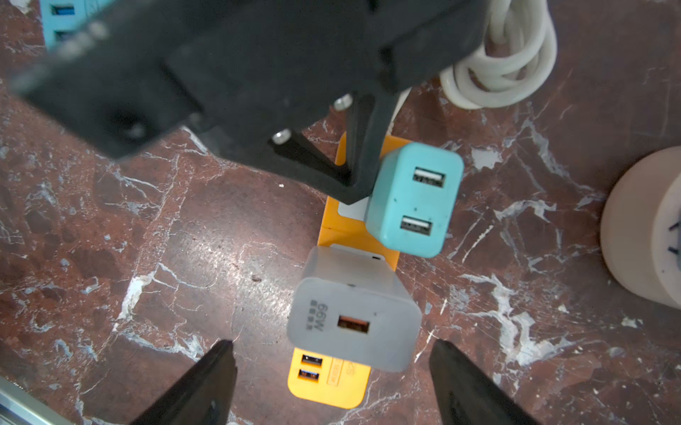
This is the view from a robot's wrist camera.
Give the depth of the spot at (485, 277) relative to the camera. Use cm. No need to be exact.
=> 17
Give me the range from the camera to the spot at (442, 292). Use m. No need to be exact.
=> 0.17
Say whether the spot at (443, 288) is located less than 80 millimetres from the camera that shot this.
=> No
